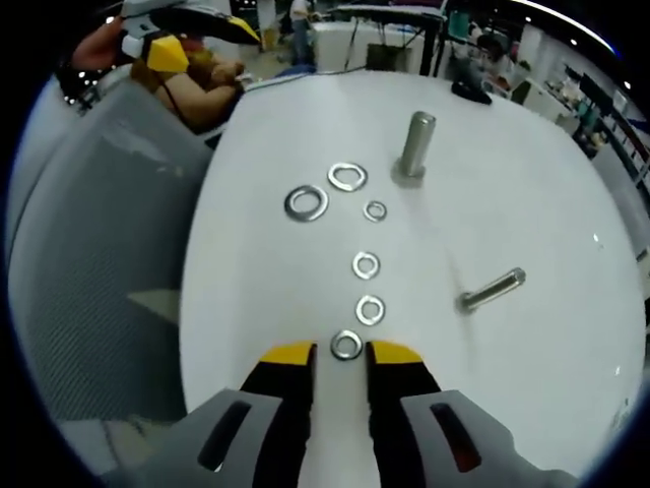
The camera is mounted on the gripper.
Depth estimate for the point at (510,275), please. Round it. Reply in plain English. Roughly 8 centimetres from the viewpoint.
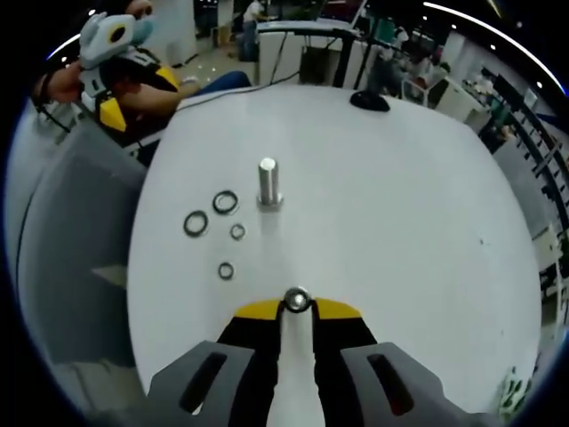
Depth estimate for the point at (291,217), please. Round it. Reply in plain English. Roughly 22 centimetres from the viewpoint.
